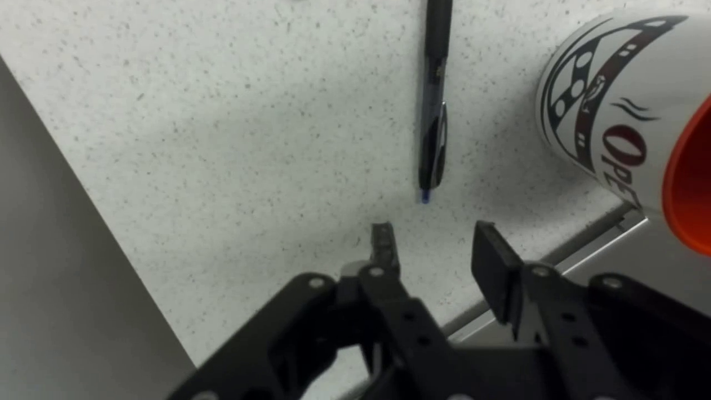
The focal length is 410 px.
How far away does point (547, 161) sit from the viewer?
0.779ft

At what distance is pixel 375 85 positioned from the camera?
0.212 m

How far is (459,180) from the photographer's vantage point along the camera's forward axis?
0.786 ft

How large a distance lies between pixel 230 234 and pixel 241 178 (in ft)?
0.127

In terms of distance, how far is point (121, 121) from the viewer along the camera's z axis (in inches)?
8.38

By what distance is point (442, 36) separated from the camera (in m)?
0.198

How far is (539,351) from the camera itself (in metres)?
0.095

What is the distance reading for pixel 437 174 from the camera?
0.235 metres

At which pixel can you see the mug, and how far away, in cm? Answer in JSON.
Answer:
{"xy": [638, 100], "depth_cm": 14.9}

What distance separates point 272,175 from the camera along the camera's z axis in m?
0.231

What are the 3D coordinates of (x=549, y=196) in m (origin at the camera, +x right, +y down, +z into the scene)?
(0.117, -0.003, 0.248)

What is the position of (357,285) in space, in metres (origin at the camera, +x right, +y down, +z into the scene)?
(0.000, 0.026, 0.125)

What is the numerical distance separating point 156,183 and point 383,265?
0.523ft

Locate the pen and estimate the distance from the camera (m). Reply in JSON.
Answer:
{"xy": [431, 111], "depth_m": 0.218}

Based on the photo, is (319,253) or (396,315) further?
(319,253)

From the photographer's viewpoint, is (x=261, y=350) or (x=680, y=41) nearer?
(x=261, y=350)

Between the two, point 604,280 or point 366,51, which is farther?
point 366,51

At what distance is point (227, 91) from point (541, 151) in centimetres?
17.6

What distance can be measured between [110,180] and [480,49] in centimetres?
21.1
